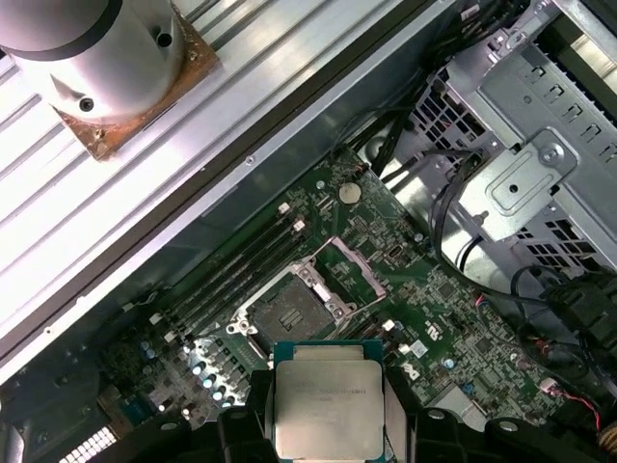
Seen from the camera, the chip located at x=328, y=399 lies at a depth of 15.0 cm.
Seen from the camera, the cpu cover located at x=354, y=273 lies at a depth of 34.5 cm.
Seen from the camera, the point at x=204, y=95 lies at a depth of 38.2 cm.
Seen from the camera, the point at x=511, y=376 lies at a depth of 33.7 cm.
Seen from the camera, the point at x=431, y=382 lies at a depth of 33.7 cm.
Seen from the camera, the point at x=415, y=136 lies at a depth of 37.3 cm.
